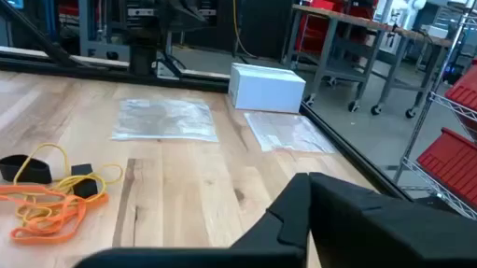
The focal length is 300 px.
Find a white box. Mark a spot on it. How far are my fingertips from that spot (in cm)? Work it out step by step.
Where the fingertips would meet: pixel (307, 184), depth ≈ 10.9 cm
White box: pixel (264, 88), depth ≈ 66.9 cm
Ahead = object depth − fingertip depth = 66.9 − 10.9 = 56.0 cm
Right of the fingertips ≈ -4.0 cm
Down from the fingertips ≈ -11.7 cm
Straight-line distance = √(ahead² + right² + down²) = √(56.0² + (-4.0)² + (-11.7)²) = 57.3 cm
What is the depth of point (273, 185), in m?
0.423
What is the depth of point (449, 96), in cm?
131.5
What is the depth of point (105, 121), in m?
0.485
